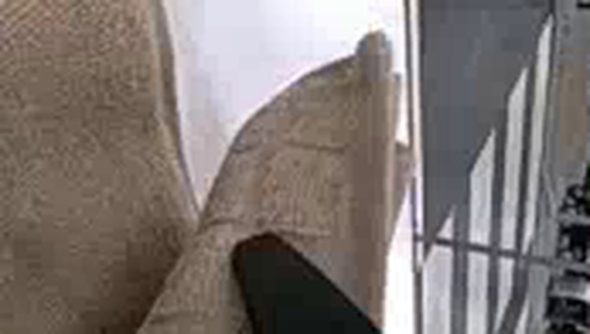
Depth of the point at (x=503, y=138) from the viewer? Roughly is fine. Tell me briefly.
Looks like 17 feet.
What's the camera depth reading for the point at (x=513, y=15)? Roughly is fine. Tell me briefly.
About 17 feet from the camera.
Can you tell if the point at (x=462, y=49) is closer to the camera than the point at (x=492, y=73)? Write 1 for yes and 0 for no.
1
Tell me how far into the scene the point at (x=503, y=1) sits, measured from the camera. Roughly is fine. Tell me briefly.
It's 16 feet away.
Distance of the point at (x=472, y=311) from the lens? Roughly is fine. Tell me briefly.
That's 18 feet.
